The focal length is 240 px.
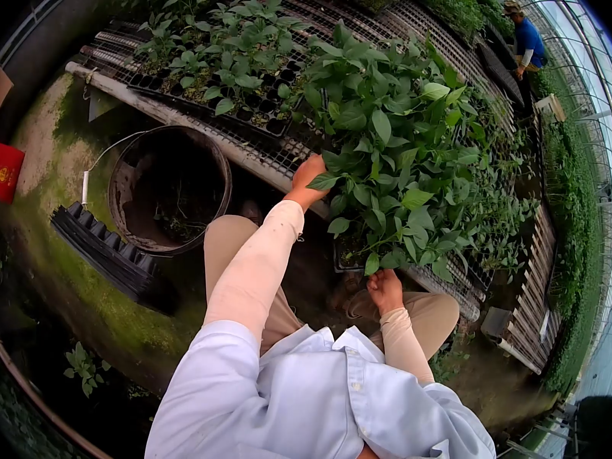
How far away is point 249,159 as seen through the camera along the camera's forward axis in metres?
0.57

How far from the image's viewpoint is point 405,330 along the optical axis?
452 mm

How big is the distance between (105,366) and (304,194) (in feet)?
4.00

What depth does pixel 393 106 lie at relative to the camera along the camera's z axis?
0.35 metres

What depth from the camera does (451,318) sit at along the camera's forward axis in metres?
0.49

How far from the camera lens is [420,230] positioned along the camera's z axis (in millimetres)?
382

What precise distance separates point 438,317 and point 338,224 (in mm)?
350

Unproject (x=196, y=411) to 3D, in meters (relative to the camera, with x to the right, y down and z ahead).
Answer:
(-0.092, 0.152, 0.138)

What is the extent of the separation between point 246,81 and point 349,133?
0.28m

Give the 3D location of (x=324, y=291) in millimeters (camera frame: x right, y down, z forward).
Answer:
(71, 237, 873)

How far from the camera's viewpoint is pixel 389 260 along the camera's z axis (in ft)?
1.39

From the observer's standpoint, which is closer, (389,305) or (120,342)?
(389,305)

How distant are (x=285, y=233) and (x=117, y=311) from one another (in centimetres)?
87.8

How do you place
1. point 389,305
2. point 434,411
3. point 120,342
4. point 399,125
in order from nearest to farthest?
point 434,411, point 399,125, point 389,305, point 120,342

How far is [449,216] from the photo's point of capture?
1.447 ft

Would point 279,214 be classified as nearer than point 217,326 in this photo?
No

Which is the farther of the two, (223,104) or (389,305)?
(389,305)

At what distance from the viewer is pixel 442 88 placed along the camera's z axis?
0.34m

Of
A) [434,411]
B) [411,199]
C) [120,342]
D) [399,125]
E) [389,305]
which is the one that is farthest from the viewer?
[120,342]

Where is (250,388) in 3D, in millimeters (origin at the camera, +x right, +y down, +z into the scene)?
(-53, 149, 180)

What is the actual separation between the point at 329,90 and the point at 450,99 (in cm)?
25.4

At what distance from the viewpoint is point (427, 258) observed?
0.40m

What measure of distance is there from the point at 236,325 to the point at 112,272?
9.36 inches
